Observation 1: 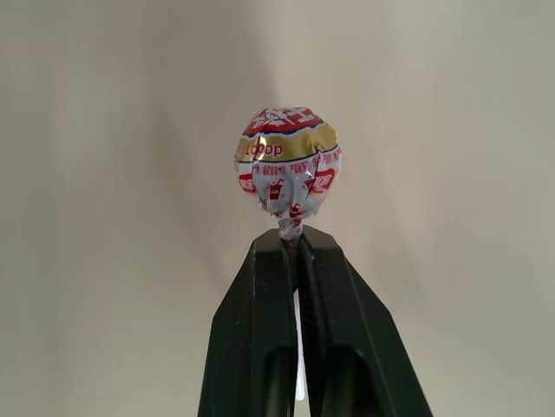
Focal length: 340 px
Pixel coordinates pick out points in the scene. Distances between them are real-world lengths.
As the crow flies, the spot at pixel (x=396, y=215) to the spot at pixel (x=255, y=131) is 7 centimeters.
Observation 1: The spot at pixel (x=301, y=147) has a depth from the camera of 8 centimeters.
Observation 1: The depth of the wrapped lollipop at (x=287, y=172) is 8 centimeters.
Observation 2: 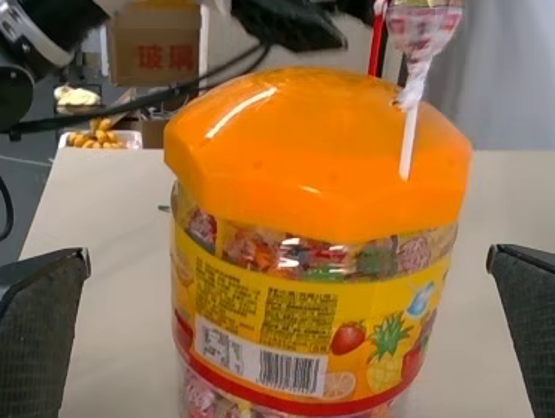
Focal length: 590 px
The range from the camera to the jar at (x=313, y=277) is 22 centimeters.
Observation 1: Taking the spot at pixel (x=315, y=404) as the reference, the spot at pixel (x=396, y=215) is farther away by 6 centimeters.
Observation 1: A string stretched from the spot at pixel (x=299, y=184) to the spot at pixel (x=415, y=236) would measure 7 centimeters.
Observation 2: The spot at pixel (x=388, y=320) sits 24 centimeters from the camera.
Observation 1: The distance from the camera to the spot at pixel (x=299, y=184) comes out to 8 centimeters.
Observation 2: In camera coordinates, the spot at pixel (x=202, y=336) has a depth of 25 centimeters.
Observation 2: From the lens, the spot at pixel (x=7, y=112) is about 39 centimeters away.
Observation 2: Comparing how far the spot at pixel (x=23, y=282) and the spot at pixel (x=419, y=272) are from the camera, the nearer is the spot at pixel (x=23, y=282).
